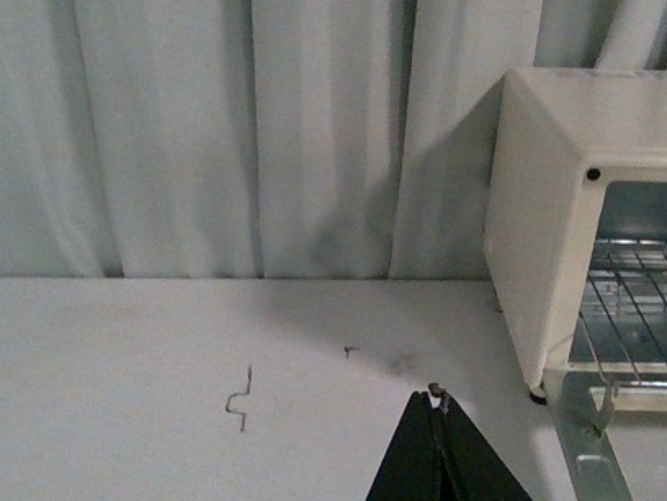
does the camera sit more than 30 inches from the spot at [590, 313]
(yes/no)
No
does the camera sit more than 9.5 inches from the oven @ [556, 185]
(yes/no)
Yes
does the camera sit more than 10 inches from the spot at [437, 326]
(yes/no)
Yes
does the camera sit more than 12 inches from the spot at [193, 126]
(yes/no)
Yes
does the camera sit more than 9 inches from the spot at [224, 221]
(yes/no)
Yes
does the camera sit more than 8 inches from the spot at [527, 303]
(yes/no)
Yes
